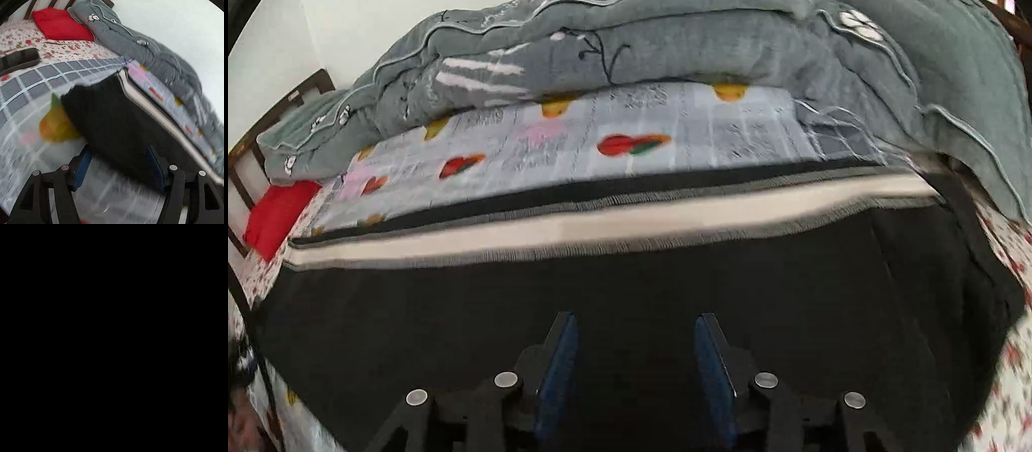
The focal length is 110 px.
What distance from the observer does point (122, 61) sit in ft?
1.400

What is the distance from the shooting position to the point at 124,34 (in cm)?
43.9

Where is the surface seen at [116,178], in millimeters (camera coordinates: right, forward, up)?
(4, 108, -79)

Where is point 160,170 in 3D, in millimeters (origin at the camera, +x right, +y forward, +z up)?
(38, 67, -45)

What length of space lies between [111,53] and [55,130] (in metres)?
0.449

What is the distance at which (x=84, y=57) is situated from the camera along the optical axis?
278 mm

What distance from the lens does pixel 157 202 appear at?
4.08 inches

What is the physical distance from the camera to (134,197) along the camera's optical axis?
0.327ft

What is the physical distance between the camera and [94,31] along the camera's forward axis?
1.386ft

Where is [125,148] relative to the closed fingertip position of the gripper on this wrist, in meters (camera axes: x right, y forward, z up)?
(0.008, -0.003, -0.001)

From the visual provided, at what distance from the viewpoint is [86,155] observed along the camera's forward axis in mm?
96

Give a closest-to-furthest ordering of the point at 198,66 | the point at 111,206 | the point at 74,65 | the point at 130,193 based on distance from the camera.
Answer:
the point at 111,206, the point at 130,193, the point at 74,65, the point at 198,66

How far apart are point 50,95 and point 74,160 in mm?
101

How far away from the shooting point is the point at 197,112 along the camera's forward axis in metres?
0.427

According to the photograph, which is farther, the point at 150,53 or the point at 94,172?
the point at 150,53

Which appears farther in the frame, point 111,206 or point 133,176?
point 133,176

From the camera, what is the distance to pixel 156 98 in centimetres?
39.0

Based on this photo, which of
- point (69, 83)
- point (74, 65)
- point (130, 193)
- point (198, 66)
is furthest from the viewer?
point (198, 66)

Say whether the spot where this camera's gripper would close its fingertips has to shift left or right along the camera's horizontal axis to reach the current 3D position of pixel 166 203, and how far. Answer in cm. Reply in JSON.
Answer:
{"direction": "right", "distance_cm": 2.1}

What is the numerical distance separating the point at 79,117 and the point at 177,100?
0.519m

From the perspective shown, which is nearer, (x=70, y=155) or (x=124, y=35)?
(x=70, y=155)

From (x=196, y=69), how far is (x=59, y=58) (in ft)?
2.932

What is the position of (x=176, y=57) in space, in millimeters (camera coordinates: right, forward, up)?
(354, 456, 318)

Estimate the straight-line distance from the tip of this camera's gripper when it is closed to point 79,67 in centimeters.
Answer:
19.6

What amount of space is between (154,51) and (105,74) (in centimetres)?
38.7

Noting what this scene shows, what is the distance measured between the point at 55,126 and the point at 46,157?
0.125ft

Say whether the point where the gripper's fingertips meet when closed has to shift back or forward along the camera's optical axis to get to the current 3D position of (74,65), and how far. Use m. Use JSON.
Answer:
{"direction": "forward", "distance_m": 0.088}
